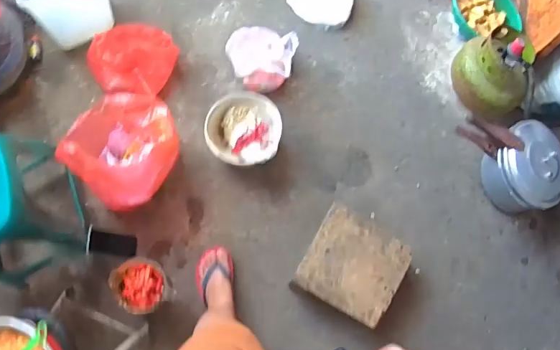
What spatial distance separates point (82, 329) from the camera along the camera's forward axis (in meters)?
1.07

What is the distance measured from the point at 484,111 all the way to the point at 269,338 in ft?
3.28

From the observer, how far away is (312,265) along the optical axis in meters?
1.16

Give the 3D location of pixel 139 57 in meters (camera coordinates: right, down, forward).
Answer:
(-0.429, -0.382, 1.313)

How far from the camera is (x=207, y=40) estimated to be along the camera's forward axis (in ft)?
4.80

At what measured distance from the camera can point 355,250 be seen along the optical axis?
1180 millimetres

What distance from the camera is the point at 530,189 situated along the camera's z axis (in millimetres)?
1216

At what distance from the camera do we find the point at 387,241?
3.938 ft

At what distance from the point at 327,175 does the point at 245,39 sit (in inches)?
19.98

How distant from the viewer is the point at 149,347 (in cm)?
116.2

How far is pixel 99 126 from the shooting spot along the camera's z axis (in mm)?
1116

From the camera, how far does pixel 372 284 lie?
45.54 inches

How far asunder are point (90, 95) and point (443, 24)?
132.4 centimetres

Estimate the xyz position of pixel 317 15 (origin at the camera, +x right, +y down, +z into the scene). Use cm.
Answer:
(14.6, -57.6, 152.6)

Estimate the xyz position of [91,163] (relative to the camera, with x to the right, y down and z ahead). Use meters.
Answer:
(-0.444, -0.035, 0.983)
